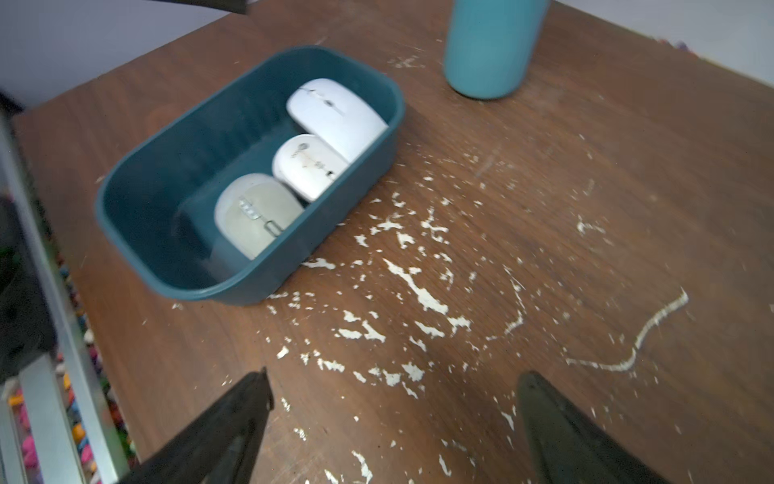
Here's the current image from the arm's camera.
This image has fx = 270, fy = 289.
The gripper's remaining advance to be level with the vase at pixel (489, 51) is 0.259 m.
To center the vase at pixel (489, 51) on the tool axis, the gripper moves 0.100 m right and 0.122 m up.
